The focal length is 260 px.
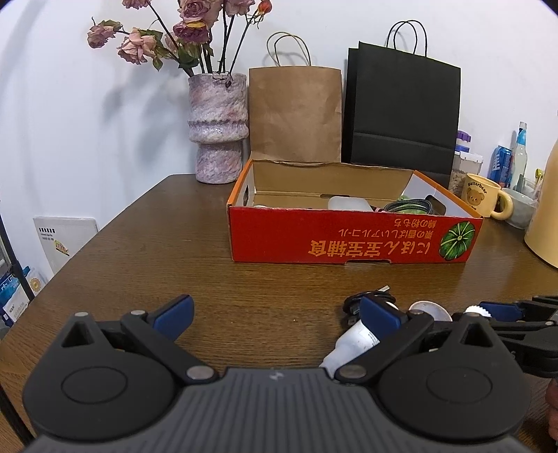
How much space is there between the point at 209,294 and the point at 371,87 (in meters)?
0.476

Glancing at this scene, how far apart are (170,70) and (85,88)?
304mm

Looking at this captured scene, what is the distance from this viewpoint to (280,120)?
1.733ft

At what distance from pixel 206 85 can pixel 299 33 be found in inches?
10.37

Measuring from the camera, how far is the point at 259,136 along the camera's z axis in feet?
1.819

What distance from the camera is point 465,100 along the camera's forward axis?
507 millimetres

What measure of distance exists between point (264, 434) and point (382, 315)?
0.086 metres

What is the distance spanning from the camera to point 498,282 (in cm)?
25.6

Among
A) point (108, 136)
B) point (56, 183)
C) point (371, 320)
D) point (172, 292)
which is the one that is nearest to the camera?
point (371, 320)

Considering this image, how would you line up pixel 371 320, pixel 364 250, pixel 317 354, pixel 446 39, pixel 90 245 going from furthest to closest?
pixel 446 39 → pixel 90 245 → pixel 364 250 → pixel 317 354 → pixel 371 320

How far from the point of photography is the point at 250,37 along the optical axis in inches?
19.11

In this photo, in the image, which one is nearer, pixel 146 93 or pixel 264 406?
pixel 264 406

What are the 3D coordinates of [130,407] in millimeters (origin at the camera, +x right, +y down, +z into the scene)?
(-32, 38, 40)

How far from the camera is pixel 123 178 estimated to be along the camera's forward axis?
0.670m

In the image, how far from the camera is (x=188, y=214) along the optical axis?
41.5 centimetres

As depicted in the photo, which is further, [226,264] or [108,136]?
[108,136]

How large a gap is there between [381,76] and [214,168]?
40.1 cm

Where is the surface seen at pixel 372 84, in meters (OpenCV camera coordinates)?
(0.191, -0.297, 0.437)

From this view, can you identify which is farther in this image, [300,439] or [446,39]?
[446,39]

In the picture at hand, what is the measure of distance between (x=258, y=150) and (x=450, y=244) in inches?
17.35

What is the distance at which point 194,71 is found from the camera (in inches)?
18.61

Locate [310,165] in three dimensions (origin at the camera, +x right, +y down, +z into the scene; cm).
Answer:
(6.0, -12.3, 46.3)

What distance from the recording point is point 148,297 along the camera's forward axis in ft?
0.780
